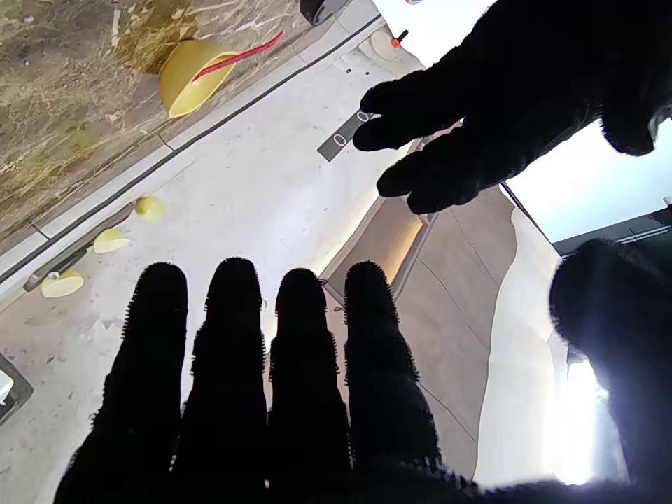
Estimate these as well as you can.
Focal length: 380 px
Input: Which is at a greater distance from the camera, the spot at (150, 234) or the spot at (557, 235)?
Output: The spot at (557, 235)
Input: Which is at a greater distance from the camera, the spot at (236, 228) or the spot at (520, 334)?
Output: The spot at (520, 334)
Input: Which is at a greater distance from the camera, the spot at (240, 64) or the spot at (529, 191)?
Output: The spot at (529, 191)
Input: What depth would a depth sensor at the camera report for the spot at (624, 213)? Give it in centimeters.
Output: 146.1 centimetres
